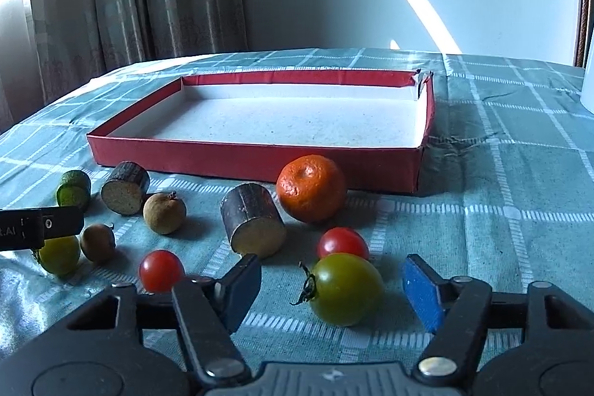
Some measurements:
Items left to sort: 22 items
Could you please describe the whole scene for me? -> A black gripper with blue pads reaches over a surface covered by a blue-green cloth with white lines. Small round fruits, some tomatoes and dark-skinned cut pieces lie in front of a shallow red box with a white inside. Behind them are a pale wall and a dark curtain, with a streak of bright light on the wall.
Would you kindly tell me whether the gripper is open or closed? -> The gripper is open.
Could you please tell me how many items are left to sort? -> There are 22 items left to sort.
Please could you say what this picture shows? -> It shows an open gripper in front of assorted small produce and a shallow tray-like box on a checked cloth.
how far is it the shallow red box at pixel (258, 162) to the green tomato at pixel (346, 289)
(Unit: centimeters) Number only. -> 13.8
Looking at the picture, what's the actual width of the green tomato at pixel (346, 289) (centimeters)? Number only. -> 3.5
